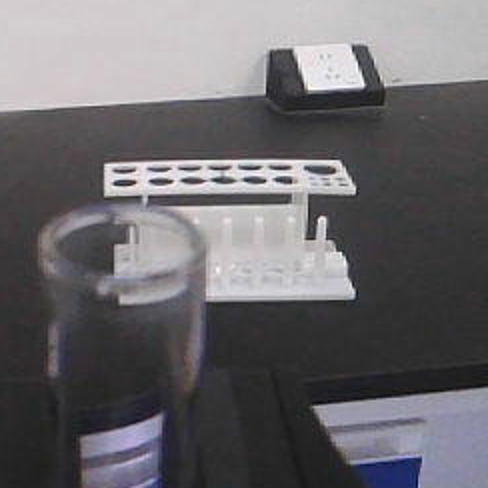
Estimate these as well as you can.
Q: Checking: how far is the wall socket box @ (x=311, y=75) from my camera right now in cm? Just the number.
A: 137.9
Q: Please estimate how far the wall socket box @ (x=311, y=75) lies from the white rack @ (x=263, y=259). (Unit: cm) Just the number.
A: 55.0
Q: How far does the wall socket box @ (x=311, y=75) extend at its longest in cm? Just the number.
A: 15.5
